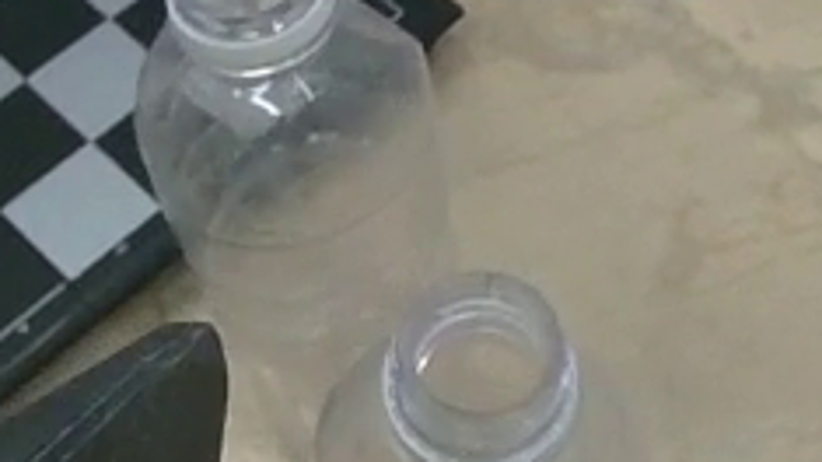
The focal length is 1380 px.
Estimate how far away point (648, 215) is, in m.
0.458
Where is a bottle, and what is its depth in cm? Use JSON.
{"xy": [292, 148], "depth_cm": 27.6}
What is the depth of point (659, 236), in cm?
45.4
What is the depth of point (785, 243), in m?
0.454
